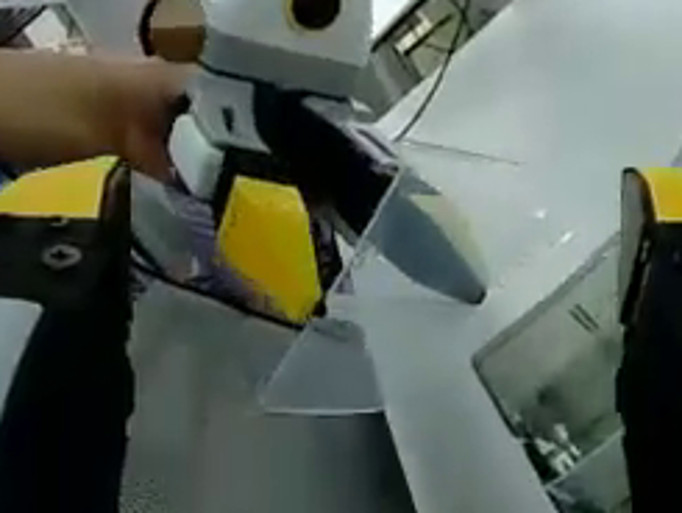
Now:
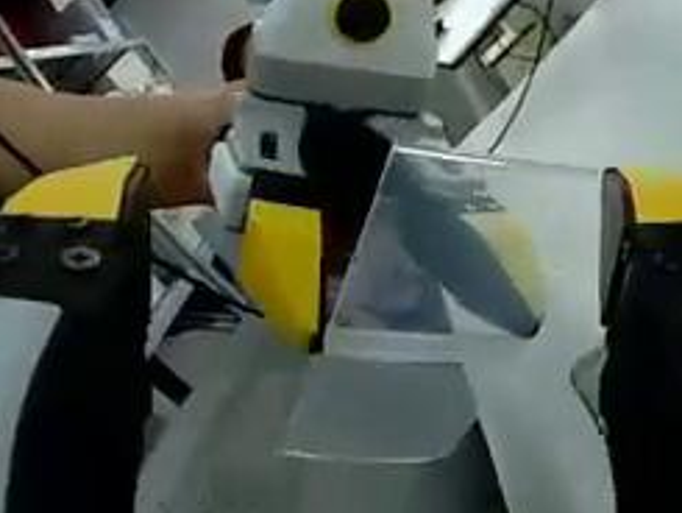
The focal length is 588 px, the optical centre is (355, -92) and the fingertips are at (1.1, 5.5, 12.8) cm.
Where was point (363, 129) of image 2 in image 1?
[303, 109]
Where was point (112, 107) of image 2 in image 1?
[27, 62]
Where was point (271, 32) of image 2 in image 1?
[228, 12]
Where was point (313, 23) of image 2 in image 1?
[269, 8]
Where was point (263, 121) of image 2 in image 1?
[220, 96]
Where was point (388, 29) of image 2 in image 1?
[336, 19]
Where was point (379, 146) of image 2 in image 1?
[326, 127]
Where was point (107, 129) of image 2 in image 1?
[22, 84]
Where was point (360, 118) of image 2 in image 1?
[298, 98]
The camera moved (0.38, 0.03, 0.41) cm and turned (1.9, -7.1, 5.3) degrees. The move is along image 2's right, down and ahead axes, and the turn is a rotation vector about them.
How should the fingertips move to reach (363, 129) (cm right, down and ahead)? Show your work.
Same point in image 1: (303, 109)
Lens distortion: too large to triangulate
Estimated depth ≈ 22.8 cm
Right of the camera ≈ 0.3 cm
Down from the camera ≈ 9.0 cm
Offset = (right, down, depth) - fingertips = (0.3, 9.0, 22.8) - (1.1, 5.5, 12.8) = (-0.8, 3.5, 10.0) cm
Would closing now pinch that exact spot? no
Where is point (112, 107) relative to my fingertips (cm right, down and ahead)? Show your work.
Same point in image 1: (27, 62)
Lens distortion: too large to triangulate
Estimated depth ≈ 32.8 cm
Right of the camera ≈ -15.1 cm
Down from the camera ≈ 12.3 cm
Offset = (right, down, depth) - fingertips = (-15.1, 12.3, 32.8) - (1.1, 5.5, 12.8) = (-16.2, 6.8, 20.0) cm
Would closing now pinch that exact spot? no
